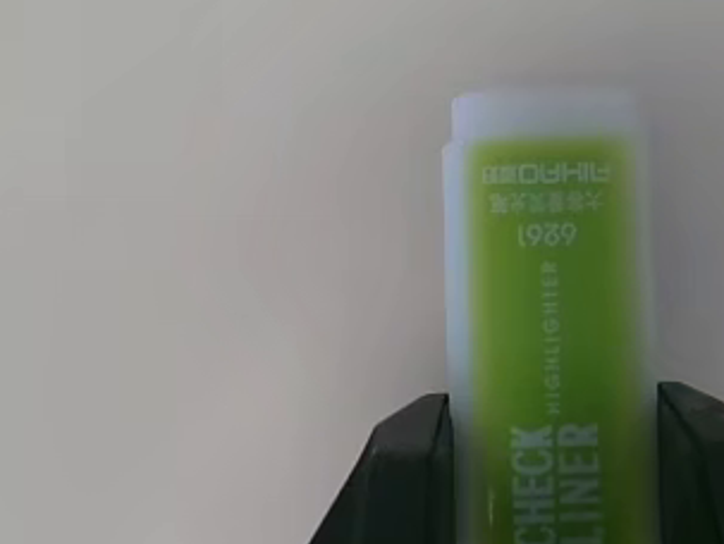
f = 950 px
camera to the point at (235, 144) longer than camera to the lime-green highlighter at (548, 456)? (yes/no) yes
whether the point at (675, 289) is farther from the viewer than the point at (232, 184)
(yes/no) no
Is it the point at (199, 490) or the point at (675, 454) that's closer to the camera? The point at (675, 454) is in front.
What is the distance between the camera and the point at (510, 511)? About 10 centimeters.
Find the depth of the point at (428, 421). About 11 centimeters from the camera.
